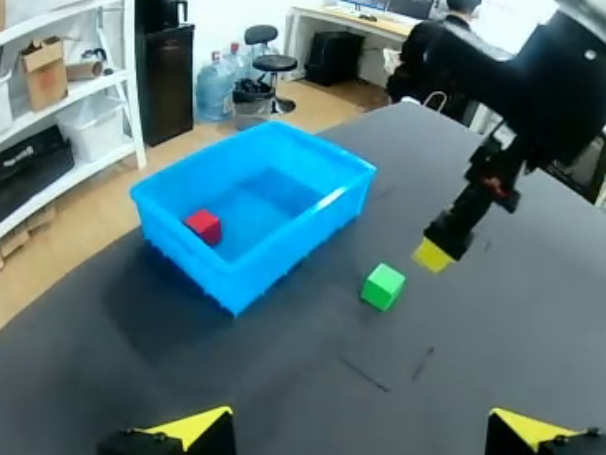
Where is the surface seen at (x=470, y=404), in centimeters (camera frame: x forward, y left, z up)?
(26.0, -15.0, -15.8)

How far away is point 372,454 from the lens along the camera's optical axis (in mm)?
225

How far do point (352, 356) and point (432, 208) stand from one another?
10.81 inches

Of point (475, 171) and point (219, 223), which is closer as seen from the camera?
point (475, 171)

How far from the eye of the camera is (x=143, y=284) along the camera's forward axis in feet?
1.097

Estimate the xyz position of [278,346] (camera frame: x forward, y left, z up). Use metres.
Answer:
(0.295, 0.024, -0.103)

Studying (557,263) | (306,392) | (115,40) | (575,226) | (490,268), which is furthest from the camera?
(115,40)

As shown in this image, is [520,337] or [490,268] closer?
[520,337]

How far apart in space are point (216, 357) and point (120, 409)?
0.100m

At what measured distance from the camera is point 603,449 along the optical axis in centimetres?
4.7

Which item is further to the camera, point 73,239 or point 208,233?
point 73,239

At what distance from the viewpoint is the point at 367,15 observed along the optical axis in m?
2.374

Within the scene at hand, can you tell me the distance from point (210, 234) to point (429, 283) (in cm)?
24.5

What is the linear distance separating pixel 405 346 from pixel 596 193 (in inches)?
48.39

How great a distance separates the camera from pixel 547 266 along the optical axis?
1.372ft

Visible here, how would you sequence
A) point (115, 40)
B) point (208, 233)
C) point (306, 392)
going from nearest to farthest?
point (306, 392)
point (208, 233)
point (115, 40)

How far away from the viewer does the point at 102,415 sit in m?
0.228

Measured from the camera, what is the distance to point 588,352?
30.6cm

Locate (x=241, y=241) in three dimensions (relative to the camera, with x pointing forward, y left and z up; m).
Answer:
(0.384, 0.068, -0.014)

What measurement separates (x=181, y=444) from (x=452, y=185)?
556 millimetres

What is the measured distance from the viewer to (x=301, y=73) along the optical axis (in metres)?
2.912

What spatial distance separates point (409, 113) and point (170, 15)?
1594mm

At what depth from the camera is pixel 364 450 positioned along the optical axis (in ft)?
0.744
